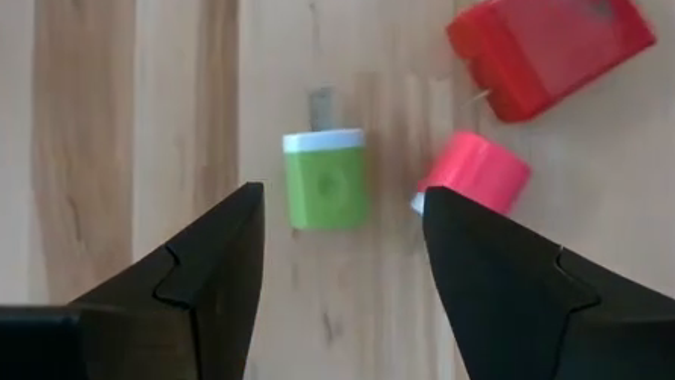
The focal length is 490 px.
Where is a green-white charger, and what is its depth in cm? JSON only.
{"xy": [326, 174], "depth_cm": 17.0}
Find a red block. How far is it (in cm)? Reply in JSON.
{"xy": [550, 29], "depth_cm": 17.3}
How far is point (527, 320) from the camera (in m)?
0.067
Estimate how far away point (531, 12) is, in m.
0.174
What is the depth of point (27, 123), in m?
0.203
